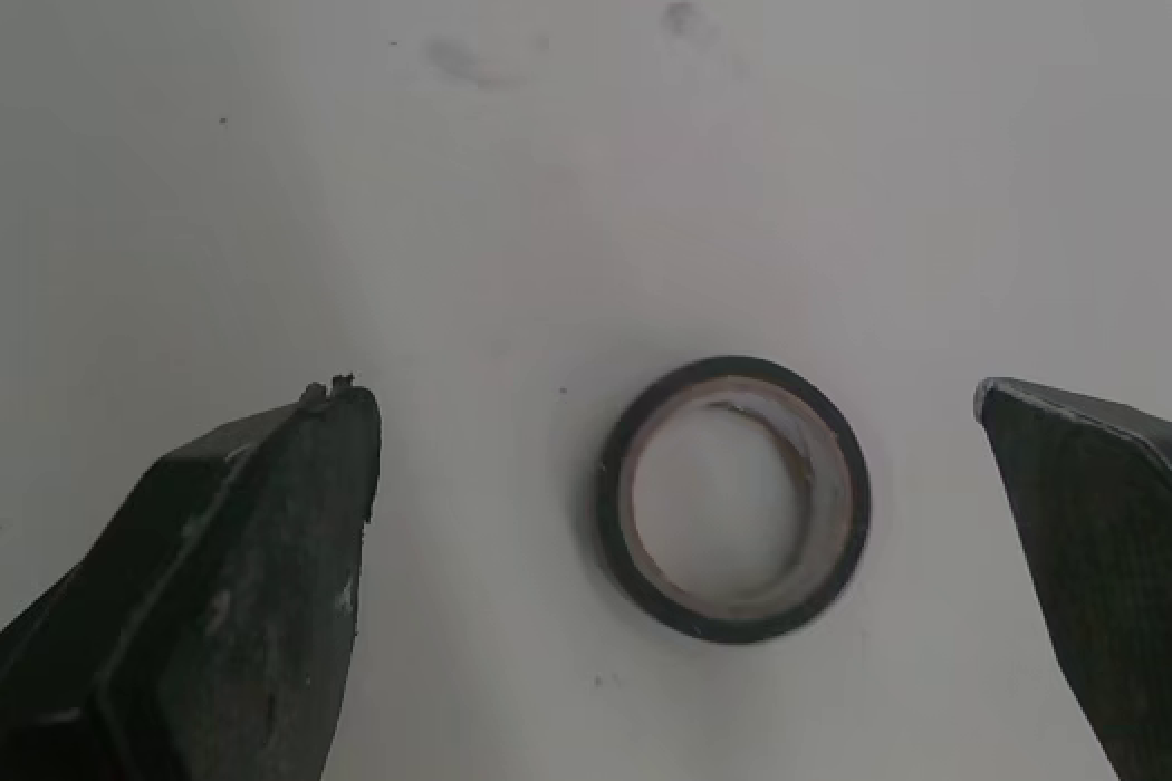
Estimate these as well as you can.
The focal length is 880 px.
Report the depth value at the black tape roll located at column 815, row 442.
16.7 centimetres.
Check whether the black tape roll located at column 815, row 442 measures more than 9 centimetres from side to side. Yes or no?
No.
